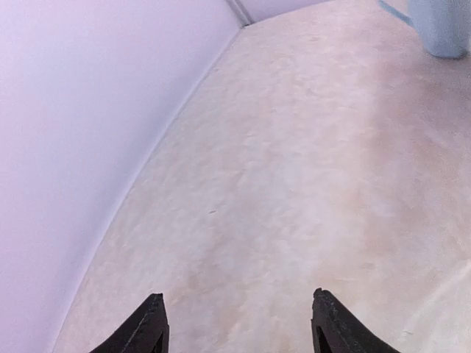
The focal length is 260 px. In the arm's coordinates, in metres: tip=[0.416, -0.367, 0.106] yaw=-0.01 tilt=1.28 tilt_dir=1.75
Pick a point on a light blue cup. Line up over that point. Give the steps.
Light blue cup: at (432, 27)
Spot straight below the gripper: (311, 330)
Offset right in the image: about 0.209 m
Offset up in the image: about 0.201 m
Image right, in the arm's axes = (cos(yaw), sin(yaw)) = (cos(-0.01), sin(-0.01)) = (1.000, -0.010)
Image up, in the arm's axes = (-sin(yaw), cos(yaw)) = (0.010, 1.000)
Move = offset right * image right + offset up * image up = 0.209 * (1.000, -0.010) + 0.201 * (0.010, 1.000) = (0.211, 0.199) m
New position = tip + move = (0.416, -0.367) + (0.211, 0.199) = (0.627, -0.168) m
Distance to move = sqrt(0.211^2 + 0.199^2) = 0.290 m
Already lined up (within 0.02 m)? 0.290 >= 0.02, so no
